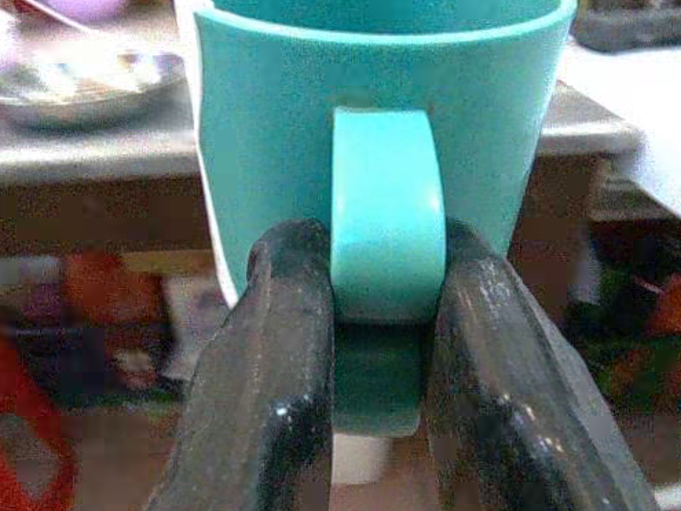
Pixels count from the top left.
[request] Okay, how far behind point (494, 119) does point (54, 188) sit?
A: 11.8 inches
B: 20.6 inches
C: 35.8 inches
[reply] A: 11.8 inches
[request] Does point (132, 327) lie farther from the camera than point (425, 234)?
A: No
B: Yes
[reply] B: Yes
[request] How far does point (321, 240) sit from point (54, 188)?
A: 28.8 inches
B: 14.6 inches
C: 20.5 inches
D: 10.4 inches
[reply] B: 14.6 inches
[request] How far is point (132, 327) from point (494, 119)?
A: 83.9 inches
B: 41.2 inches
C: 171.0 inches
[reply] B: 41.2 inches
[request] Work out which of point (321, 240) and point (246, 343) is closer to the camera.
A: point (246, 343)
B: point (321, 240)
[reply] A: point (246, 343)
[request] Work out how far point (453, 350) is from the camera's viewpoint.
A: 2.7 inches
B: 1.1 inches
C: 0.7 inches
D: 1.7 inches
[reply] A: 2.7 inches
